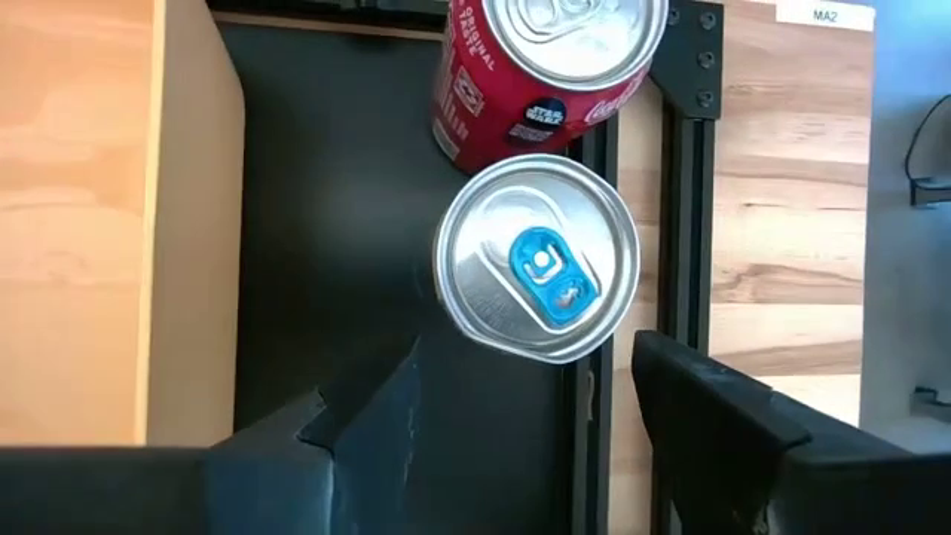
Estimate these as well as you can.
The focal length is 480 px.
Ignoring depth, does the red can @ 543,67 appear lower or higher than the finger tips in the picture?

The red can @ 543,67 is higher in the picture.

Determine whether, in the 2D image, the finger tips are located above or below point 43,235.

The finger tips appear below point 43,235 in the 2D image.

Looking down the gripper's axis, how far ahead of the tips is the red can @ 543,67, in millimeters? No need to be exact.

About 45 millimetres.

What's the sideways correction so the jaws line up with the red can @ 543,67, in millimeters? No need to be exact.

6 millimetres right, more or less.

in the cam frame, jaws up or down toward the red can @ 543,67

Go up.

